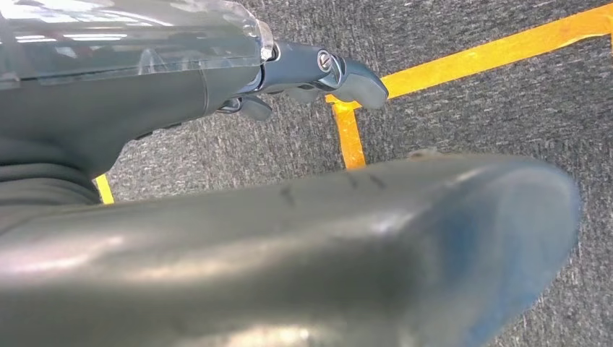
Euclidean distance the surface at (x=249, y=178) to the surface at (x=348, y=163) - 22.4 centimetres
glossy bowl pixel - Not in frame
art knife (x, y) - Not visible
camera-to-surface at (x=575, y=99) distance - 47.8 centimetres
